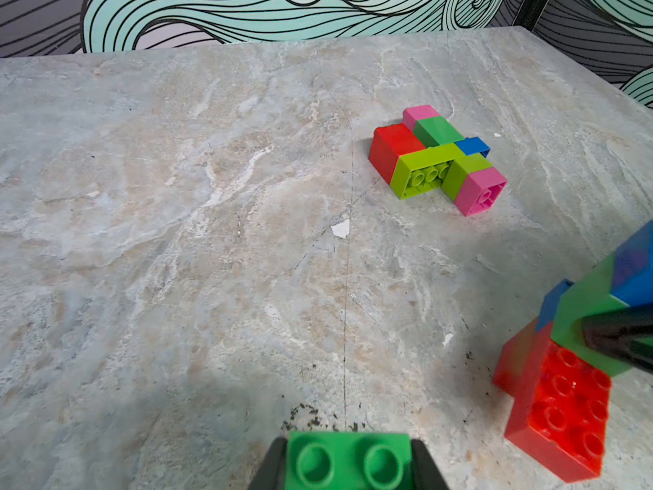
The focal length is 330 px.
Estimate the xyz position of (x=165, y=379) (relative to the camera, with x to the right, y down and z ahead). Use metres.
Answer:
(-0.090, 0.071, 0.187)

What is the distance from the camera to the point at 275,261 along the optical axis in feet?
0.80

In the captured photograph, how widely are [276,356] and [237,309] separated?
0.04 metres

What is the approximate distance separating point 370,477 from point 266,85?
0.40 metres

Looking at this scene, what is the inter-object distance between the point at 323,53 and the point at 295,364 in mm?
403

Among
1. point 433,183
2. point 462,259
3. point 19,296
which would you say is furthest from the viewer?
point 433,183

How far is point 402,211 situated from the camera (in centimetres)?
29.2

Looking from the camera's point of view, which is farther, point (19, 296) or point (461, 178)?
point (461, 178)

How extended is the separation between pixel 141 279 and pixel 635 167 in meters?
0.54

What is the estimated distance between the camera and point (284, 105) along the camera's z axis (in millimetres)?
373

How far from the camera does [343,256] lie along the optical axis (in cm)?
25.4

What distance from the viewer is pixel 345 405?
18.7 cm

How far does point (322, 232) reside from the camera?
0.873 feet

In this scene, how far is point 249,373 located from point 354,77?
1.209 ft

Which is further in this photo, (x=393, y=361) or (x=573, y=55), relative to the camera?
(x=573, y=55)

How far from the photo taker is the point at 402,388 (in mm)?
196

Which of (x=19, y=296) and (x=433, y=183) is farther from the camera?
(x=433, y=183)

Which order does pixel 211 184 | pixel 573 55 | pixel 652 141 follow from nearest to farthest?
pixel 211 184 → pixel 652 141 → pixel 573 55

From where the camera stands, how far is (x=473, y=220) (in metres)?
0.29

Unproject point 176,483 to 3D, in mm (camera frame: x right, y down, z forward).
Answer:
(-72, 108, 158)

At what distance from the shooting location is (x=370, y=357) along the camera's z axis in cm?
20.6

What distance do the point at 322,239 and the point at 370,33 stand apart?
0.45 m

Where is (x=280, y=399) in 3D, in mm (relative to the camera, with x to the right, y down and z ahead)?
(-26, 83, 185)
